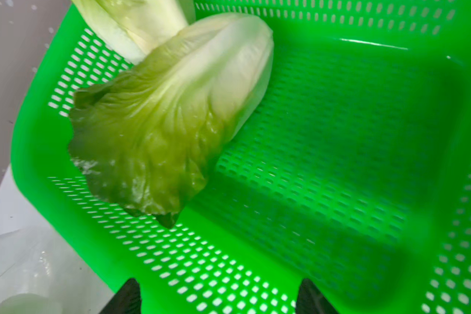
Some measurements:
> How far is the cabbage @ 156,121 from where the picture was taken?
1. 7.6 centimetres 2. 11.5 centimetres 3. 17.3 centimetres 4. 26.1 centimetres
3
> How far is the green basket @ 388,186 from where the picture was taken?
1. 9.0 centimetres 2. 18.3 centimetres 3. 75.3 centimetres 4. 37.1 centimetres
2
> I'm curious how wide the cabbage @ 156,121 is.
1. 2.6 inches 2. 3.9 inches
2
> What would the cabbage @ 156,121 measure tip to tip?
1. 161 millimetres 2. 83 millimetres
1
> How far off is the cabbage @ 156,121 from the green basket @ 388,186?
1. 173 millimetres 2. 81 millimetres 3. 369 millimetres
1
